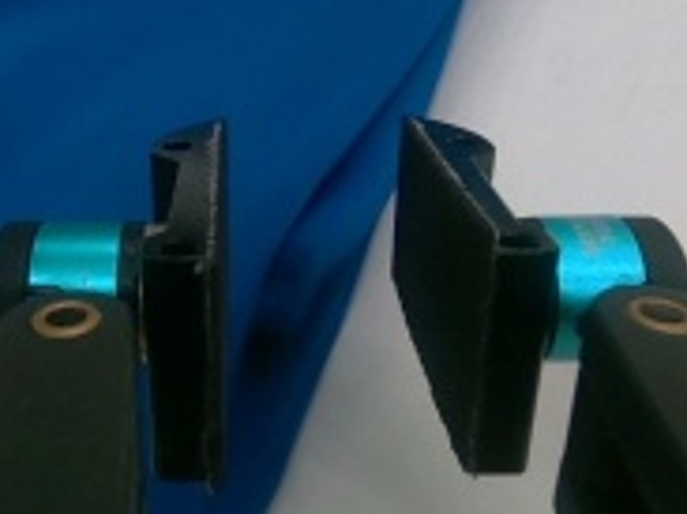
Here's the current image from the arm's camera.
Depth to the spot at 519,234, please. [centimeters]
Around 8.2 cm
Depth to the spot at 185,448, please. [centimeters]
Around 8.3 cm
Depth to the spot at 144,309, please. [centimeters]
Around 7.7 cm
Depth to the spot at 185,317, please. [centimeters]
Around 7.7 cm
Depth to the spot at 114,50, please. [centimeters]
Around 18.4 cm
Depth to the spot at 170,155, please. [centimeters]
Around 9.7 cm
